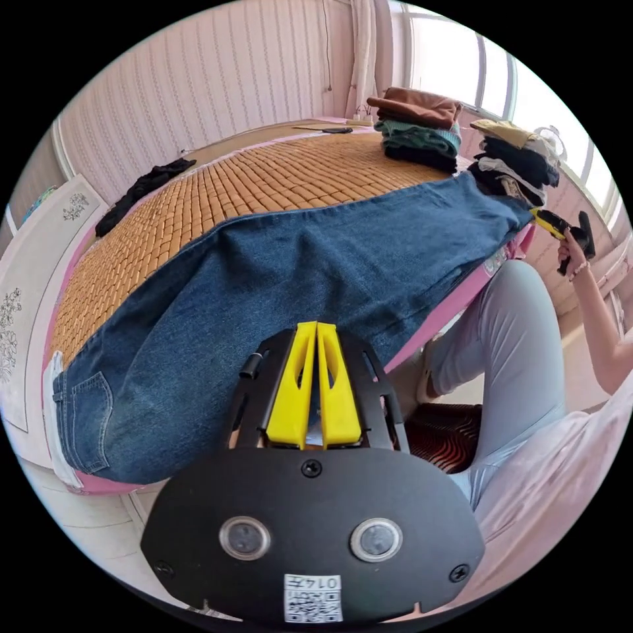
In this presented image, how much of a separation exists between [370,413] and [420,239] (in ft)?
0.982

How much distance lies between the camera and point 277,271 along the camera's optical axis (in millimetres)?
223

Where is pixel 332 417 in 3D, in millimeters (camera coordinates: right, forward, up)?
(6, 67, -37)

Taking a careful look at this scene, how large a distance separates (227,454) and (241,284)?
19.2 cm

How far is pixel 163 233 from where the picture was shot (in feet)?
1.139

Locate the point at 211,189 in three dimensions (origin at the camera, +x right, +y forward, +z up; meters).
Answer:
(-0.338, 0.438, 0.423)

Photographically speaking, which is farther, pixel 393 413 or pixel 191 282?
pixel 191 282

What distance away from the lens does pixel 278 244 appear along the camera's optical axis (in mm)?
237

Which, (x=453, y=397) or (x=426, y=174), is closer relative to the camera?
(x=426, y=174)

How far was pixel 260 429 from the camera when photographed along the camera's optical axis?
0.062 meters

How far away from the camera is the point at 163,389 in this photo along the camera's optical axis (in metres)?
0.146

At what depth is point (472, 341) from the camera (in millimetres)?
401

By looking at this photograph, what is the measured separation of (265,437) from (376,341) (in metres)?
0.150

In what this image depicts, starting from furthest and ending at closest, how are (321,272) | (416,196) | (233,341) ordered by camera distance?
(416,196) > (321,272) > (233,341)

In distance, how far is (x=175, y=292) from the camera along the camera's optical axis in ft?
0.631

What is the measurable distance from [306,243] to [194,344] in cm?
19.2

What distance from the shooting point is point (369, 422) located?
0.064 m

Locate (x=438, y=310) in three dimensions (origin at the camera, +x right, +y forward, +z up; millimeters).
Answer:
(179, 243, 20)

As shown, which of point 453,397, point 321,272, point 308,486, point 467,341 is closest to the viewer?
point 308,486

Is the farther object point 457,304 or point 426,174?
point 426,174

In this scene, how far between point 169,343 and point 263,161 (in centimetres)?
72.3

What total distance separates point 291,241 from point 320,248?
4.4cm

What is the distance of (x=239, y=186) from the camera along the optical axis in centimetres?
42.2
